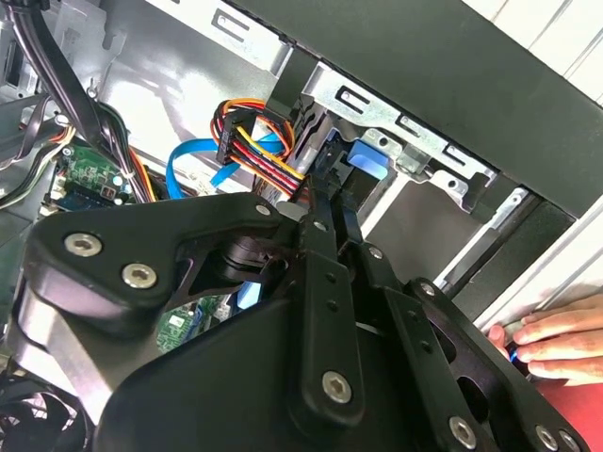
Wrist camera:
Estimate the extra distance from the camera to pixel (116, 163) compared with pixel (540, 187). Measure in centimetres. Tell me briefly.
Something like 10 cm.
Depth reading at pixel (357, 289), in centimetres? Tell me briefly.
Maybe 12 cm.
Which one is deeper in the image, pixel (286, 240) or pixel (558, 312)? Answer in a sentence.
Pixel (558, 312) is further.
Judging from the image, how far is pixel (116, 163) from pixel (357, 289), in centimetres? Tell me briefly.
Estimated: 19 cm.
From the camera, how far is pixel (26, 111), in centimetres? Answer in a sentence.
It's about 22 cm away.
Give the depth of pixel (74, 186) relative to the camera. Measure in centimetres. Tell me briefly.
About 30 cm.
